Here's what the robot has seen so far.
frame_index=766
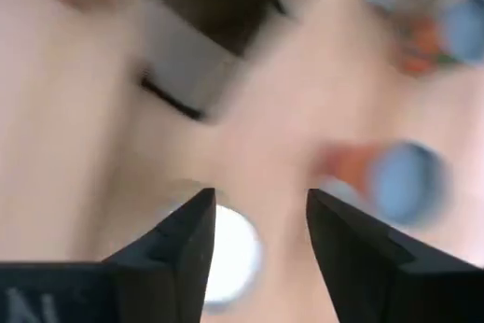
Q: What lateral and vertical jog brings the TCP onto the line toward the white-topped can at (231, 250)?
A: 8mm left; 130mm down
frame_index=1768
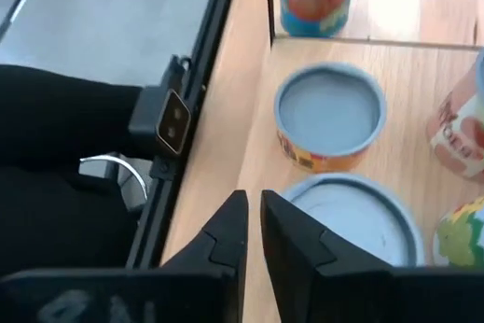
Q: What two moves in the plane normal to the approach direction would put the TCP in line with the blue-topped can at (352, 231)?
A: 44mm right; 23mm down
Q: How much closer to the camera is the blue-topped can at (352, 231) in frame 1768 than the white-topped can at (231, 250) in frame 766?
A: 153mm
